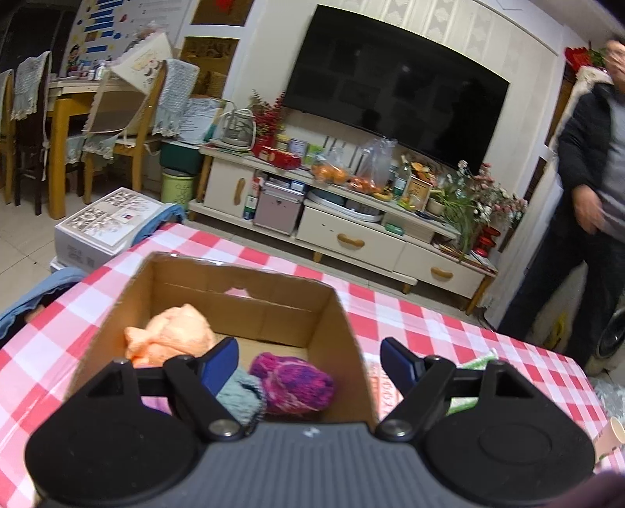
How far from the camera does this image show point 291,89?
4.275ft

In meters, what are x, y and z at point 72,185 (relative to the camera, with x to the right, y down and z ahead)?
(-1.483, -0.549, 1.291)

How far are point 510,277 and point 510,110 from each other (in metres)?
0.974

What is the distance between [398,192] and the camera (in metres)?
1.396

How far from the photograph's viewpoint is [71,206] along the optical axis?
3.900 ft

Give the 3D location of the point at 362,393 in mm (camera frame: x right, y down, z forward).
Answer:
(39, 90, 203)

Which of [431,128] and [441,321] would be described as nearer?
[441,321]

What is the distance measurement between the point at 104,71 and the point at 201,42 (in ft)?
2.361

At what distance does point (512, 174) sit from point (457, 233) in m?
0.609

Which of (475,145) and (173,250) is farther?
(475,145)

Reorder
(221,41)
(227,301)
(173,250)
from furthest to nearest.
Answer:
(221,41)
(173,250)
(227,301)

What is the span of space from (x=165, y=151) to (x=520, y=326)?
2171 mm

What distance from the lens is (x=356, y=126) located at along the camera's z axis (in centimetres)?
135.9

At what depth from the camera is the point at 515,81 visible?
1.101 m

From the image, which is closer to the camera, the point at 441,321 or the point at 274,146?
the point at 441,321

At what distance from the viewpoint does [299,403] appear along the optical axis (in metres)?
0.229

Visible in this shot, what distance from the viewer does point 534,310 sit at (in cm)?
121.8

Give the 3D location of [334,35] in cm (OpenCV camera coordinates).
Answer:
(12.3, -123.3, 113.2)

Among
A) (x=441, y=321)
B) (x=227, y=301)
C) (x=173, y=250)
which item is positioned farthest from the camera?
(x=441, y=321)

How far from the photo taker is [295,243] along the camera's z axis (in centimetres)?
141.4

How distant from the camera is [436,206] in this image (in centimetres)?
140.1

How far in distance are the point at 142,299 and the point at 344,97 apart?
143.4cm

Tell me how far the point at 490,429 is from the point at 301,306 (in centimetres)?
27.5
